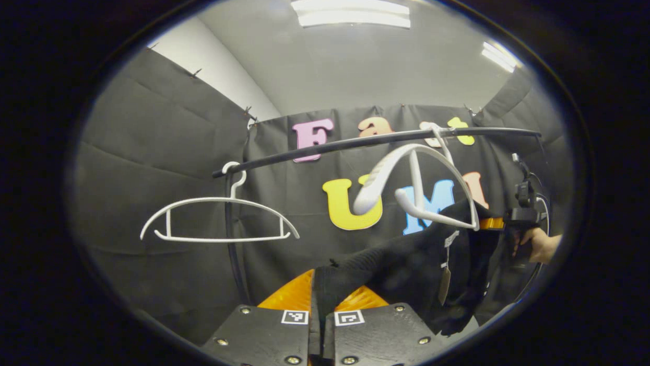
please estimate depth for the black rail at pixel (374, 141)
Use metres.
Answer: 0.281m
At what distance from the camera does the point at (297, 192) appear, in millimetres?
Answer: 951mm
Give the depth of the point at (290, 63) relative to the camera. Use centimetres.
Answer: 153.3cm
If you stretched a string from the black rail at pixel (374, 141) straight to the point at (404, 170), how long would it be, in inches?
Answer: 27.7in
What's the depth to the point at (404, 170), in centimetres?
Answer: 88.1cm
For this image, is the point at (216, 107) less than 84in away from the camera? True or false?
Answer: true
